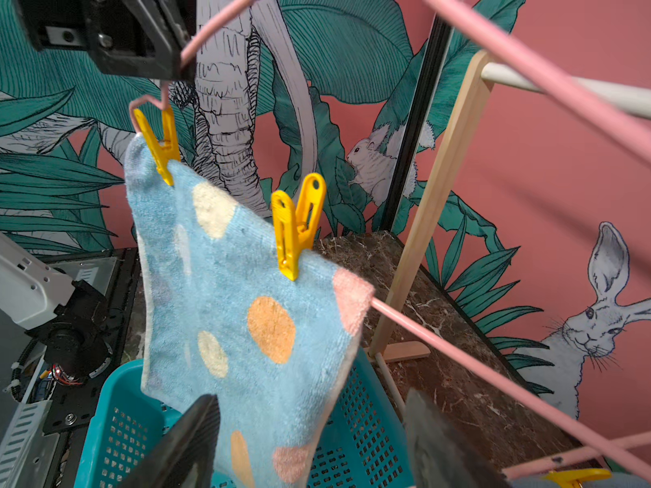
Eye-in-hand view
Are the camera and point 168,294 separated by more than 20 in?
no

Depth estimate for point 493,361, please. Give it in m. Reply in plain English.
Point 493,361 sits 0.556 m from the camera.

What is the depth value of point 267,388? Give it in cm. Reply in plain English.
From where the picture was taken, point 267,388 is about 20.7 cm away.

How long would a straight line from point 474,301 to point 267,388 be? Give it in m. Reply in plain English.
Point 474,301 and point 267,388 are 0.590 m apart.

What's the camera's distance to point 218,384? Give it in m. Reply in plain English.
The z-distance from the camera to point 218,384 is 0.254 m.

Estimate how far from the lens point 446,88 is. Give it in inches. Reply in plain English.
The camera is separated from point 446,88 by 26.4 in.

